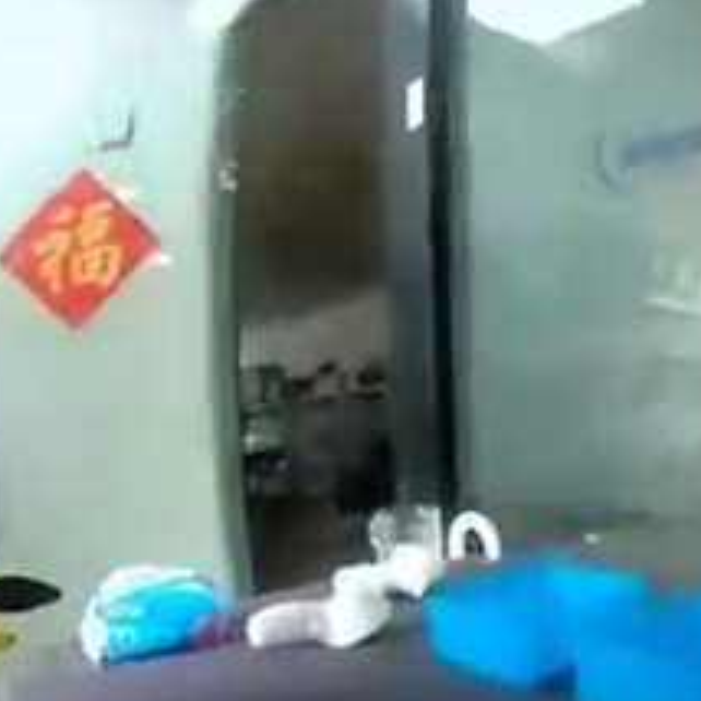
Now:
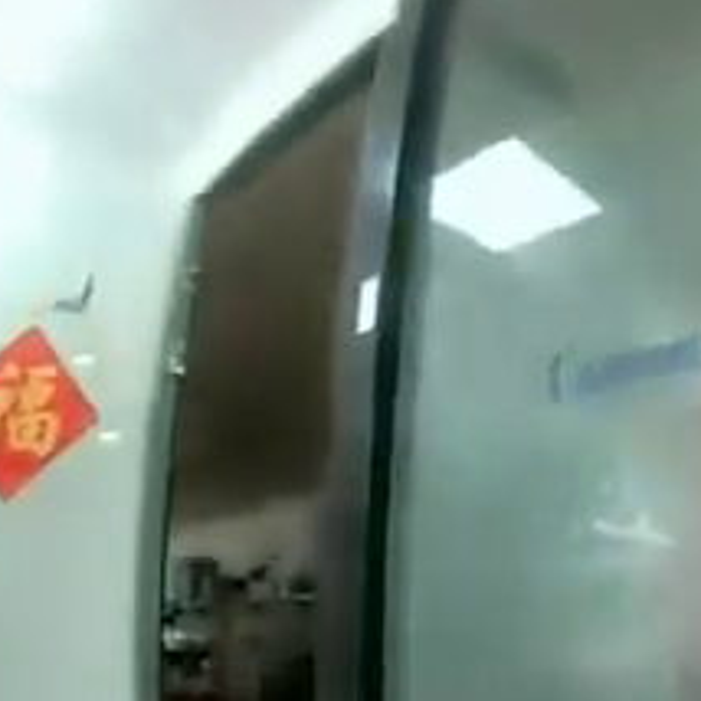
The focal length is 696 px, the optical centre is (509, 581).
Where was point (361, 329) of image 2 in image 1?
[411, 126]
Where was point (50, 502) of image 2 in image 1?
[119, 325]
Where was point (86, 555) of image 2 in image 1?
[162, 367]
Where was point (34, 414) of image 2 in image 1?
[95, 248]
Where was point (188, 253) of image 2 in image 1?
[228, 77]
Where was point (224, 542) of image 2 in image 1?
[288, 346]
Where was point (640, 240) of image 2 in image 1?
[684, 29]
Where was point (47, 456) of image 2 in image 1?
[112, 285]
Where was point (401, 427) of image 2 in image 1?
[458, 210]
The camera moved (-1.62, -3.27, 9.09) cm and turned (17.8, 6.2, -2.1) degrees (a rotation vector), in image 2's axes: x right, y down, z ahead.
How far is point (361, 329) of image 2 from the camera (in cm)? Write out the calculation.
Match in image 1: (411, 126)
Lens distortion: too large to triangulate
Estimated depth: about 101.4 cm
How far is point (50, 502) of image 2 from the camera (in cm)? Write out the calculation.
Match in image 1: (119, 325)
Lens distortion: too large to triangulate
Estimated depth: about 143.1 cm
